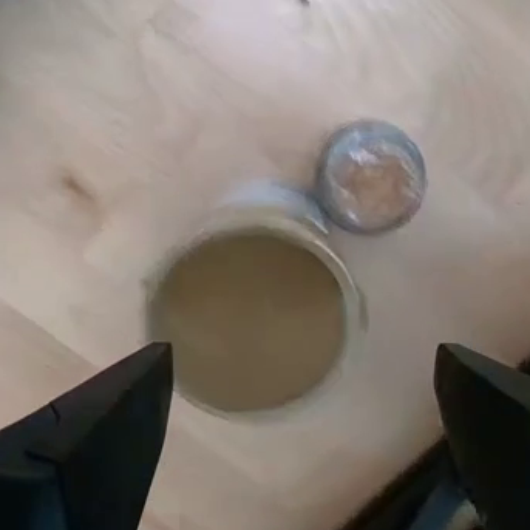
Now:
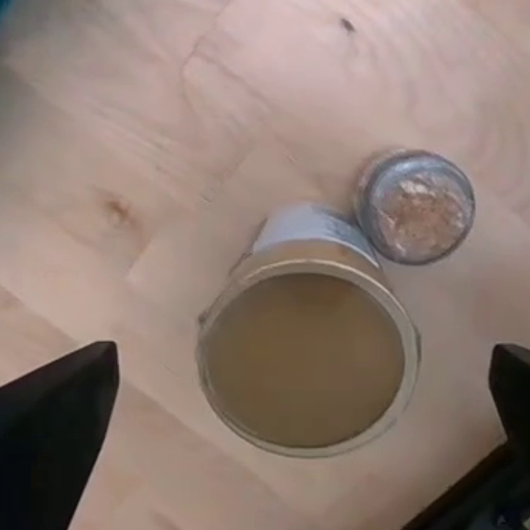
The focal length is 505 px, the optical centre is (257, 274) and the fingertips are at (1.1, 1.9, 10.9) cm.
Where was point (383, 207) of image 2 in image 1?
[336, 177]
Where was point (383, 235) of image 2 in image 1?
[337, 205]
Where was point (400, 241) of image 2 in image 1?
[353, 211]
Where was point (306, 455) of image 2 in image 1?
[247, 420]
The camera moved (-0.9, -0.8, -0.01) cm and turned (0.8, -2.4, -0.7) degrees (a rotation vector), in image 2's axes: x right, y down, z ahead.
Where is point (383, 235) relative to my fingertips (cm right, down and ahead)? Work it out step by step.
In image 1: (337, 205)
Lens distortion: small
Without the rotation = (337, 205) rotated by (-0.8, 2.4, 0.7) degrees = (359, 213)
Disparity in x = 359 − 383 = -24 px
Pixels from centre = 359 − 257 = 102 px
Depth = (focal length × move right − pixels from centre × move ahead) ÷ disparity = (505 × (-0.9) − 102 × (-0.01)) ÷ (-24) = (-454.5 − (-1.02)) ÷ (-24) = -453.48 ÷ (-24) = 18.9 cm
Right of the camera = (x − centre x) × depth ÷ focal length = (383 − 257) × 18.9 ÷ 505 = 4.7 cm
Down from the camera = (y − centre y) × depth ÷ focal length = (235 − 274) × 18.9 ÷ 505 = -1.5 cm
Offset = (right, down, depth) − fingertips = (4.7, -1.5, 18.9) − (1.1, 1.9, 10.9) = (3.6, -3.4, 8.0) cm
Between the fingers? no
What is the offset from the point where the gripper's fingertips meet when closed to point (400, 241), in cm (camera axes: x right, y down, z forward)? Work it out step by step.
In image 1: (353, 211)
Lens distortion: small
Without the rotation = (353, 211) rotated by (-0.8, 2.4, 0.7) degrees = (376, 219)
Disparity in x = 376 − 400 = -24 px
Pixels from centre = 376 − 257 = 119 px
Depth = (focal length × move right − pixels from centre × move ahead) ÷ disparity = (505 × (-0.9) − 119 × (-0.01)) ÷ (-24) = (-454.5 − (-1.19)) ÷ (-24) = -453.31 ÷ (-24) = 18.9 cm
Right of the camera = (x − centre x) × depth ÷ focal length = (400 − 257) × 18.9 ÷ 505 = 5.4 cm
Down from the camera = (y − centre y) × depth ÷ focal length = (241 − 274) × 18.9 ÷ 505 = -1.2 cm
Offset = (right, down, depth) − fingertips = (5.4, -1.2, 18.9) − (1.1, 1.9, 10.9) = (4.3, -3.1, 8.0) cm
Between the fingers? no
